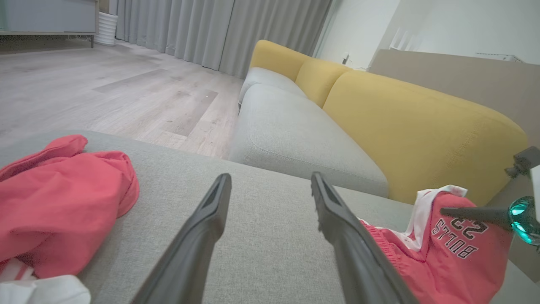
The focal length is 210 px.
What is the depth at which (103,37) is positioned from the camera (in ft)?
7.97

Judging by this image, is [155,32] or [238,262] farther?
[155,32]

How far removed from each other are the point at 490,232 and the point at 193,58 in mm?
3886

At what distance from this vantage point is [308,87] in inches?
81.40

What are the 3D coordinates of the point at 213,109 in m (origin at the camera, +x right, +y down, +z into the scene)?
(-0.483, -0.441, 1.758)

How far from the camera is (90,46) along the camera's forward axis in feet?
7.37

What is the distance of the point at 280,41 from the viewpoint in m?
3.34

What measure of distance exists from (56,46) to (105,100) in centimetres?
140.6

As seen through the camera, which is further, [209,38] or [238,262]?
[209,38]

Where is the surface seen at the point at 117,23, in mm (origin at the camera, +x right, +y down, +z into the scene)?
(-2315, -2100, 3006)

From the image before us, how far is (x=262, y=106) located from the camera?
0.96 metres

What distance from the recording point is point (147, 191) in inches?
11.03

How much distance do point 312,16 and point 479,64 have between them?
2984 millimetres

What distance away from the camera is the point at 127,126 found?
1101 millimetres

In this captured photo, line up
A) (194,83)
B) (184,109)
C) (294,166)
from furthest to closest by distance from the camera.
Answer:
1. (194,83)
2. (184,109)
3. (294,166)

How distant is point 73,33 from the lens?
6.196 feet

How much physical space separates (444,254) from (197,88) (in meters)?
2.28

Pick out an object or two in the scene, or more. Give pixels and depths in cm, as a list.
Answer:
- grey sofa seat [295,139]: 71.1 cm
- yellow backrest [414,127]: 76.3 cm
- garment [447,261]: 26.4 cm
